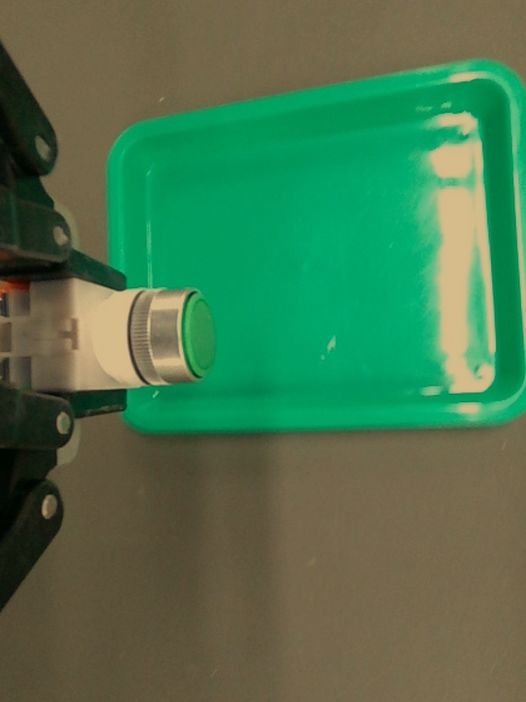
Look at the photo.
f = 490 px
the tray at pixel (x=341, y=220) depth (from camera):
15.8 in
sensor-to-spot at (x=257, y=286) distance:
16.2 in
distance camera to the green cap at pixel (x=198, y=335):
5.8 in
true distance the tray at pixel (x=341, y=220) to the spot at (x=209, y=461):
9.0 in
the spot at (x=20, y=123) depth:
4.1 in
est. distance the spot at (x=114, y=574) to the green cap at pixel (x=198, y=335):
14.4 in
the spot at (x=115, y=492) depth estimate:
17.0 in
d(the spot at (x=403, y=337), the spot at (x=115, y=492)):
11.2 in
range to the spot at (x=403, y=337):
15.0 in
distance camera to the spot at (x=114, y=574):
16.8 in
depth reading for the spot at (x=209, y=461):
16.3 in
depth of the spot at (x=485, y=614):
13.9 in
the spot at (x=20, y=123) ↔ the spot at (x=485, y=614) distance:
16.3 in
